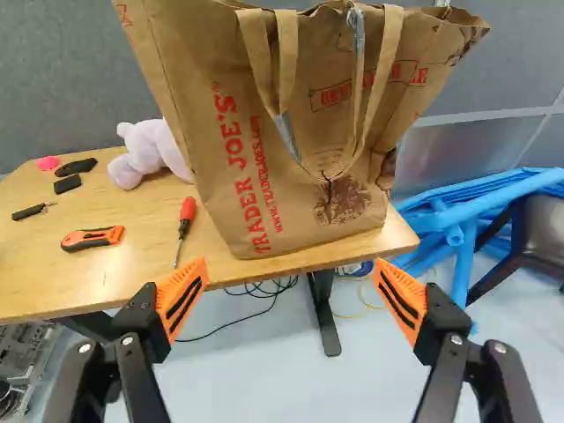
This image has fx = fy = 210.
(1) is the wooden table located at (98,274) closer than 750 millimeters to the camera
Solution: Yes.
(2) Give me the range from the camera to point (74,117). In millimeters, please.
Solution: It's 679 millimeters away.
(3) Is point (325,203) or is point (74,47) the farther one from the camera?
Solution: It's point (74,47).
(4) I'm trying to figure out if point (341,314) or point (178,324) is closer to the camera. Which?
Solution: Point (178,324) is closer to the camera.
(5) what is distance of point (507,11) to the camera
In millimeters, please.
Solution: That's 728 millimeters.
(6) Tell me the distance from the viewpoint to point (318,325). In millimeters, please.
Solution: That's 968 millimeters.
